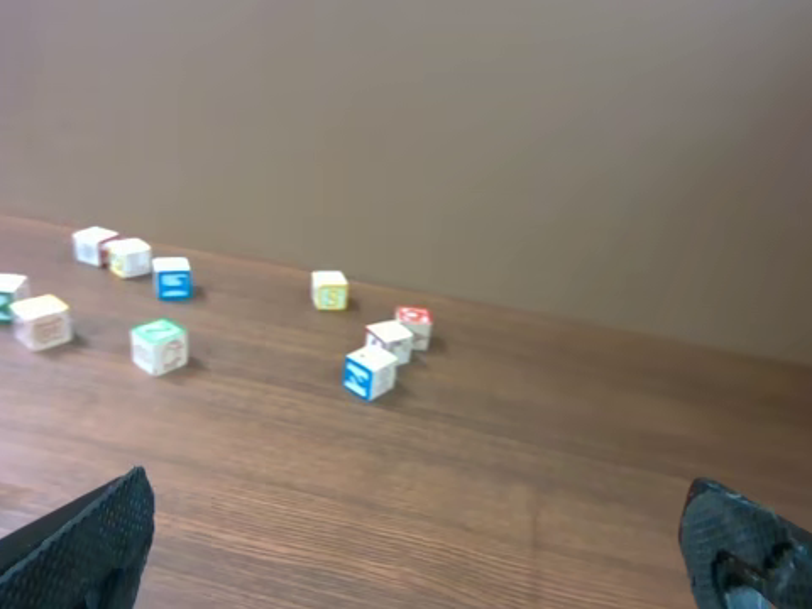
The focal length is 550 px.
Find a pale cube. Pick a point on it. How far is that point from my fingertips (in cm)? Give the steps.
Where the fingertips would meet: at (416, 505), depth ≈ 9.5 cm
Pale cube: at (367, 362), depth ≈ 43.3 cm
Forward = object depth − fingertip depth = 43.3 − 9.5 = 33.8 cm
Right of the fingertips ≈ -3.9 cm
Down from the fingertips ≈ 1.2 cm
Straight-line distance = √(forward² + right² + down²) = √(33.8² + (-3.9)² + 1.2²) = 34.0 cm
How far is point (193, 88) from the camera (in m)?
0.578
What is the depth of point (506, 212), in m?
0.600
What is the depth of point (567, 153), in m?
0.568
